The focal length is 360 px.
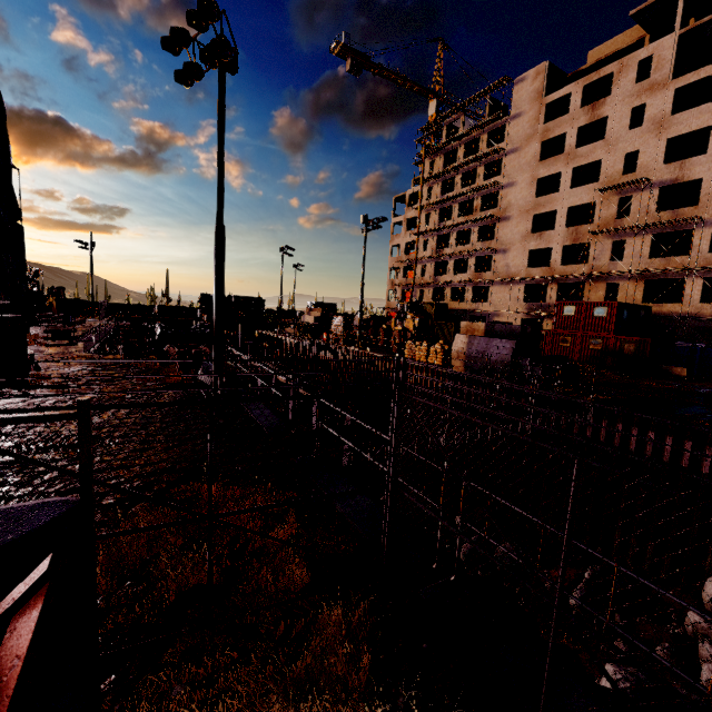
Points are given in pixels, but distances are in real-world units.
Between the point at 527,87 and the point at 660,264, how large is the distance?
26.7 metres

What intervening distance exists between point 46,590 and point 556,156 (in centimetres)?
4995

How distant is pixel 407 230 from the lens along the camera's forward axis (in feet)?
221

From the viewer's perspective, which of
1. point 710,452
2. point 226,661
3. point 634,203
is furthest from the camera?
point 634,203

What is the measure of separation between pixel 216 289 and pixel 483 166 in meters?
47.7

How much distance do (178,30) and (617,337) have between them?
31.5 metres

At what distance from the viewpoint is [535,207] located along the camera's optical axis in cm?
4134

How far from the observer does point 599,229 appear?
1340 inches

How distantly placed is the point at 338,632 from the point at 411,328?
25.3 meters

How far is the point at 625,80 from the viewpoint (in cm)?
3350

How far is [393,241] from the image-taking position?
213 feet

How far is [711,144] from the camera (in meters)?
28.5

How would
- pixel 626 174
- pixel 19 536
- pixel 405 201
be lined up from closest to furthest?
pixel 19 536
pixel 626 174
pixel 405 201

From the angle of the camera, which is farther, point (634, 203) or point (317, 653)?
point (634, 203)

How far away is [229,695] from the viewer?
2.95m

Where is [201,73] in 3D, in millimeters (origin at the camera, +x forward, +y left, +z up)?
(11117, 4812, 8807)

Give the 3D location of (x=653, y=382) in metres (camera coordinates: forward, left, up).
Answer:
(22.12, -18.50, -1.62)

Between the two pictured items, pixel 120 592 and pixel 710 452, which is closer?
pixel 120 592

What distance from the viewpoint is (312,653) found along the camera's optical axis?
3.30m

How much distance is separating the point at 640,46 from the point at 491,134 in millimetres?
15915

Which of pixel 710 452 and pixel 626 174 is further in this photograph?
pixel 626 174

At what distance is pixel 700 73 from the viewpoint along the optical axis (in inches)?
1144

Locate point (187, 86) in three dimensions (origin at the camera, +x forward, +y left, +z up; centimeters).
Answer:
(1175, 556, 890)
